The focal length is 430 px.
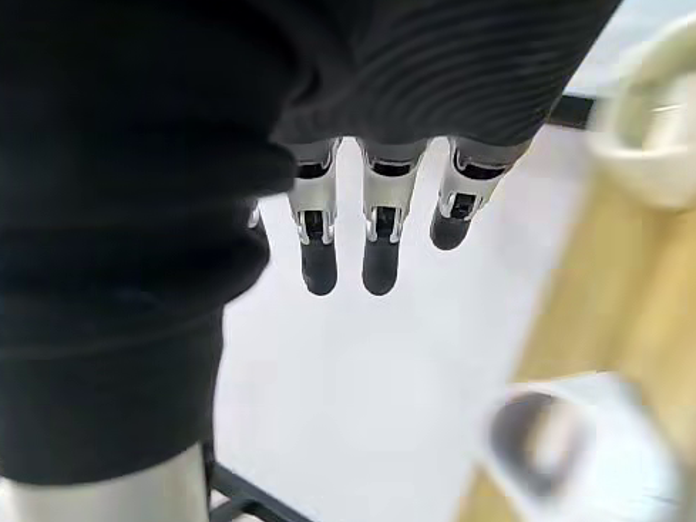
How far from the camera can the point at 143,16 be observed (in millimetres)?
39

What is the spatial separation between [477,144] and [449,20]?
0.121ft

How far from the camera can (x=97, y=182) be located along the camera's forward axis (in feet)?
0.138

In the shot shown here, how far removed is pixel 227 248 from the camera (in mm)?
57

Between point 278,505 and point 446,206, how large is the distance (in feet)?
1.866

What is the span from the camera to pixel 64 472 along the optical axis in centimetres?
5.0

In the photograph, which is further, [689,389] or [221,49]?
[689,389]

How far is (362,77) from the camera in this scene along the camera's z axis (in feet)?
0.203

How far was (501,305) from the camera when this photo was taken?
449 millimetres

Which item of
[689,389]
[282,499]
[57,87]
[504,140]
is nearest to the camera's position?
[57,87]

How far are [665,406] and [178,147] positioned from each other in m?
0.227

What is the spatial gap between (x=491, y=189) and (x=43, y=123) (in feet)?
0.359

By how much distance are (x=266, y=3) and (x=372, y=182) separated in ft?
0.303

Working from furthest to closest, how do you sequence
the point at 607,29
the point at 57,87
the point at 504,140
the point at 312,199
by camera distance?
the point at 607,29 > the point at 312,199 > the point at 504,140 > the point at 57,87

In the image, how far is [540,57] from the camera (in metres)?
0.063

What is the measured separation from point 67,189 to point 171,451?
0.036 metres

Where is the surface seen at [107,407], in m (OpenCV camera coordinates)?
(-0.029, 0.018, 0.051)

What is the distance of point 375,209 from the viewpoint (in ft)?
0.483

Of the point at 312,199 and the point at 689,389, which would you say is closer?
the point at 312,199

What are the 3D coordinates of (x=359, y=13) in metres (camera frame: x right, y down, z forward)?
(0.001, -0.027, 0.051)

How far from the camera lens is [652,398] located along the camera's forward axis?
195mm

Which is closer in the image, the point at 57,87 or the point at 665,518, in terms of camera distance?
the point at 57,87

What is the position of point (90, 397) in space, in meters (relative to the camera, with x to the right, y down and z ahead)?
(-0.030, 0.016, 0.049)
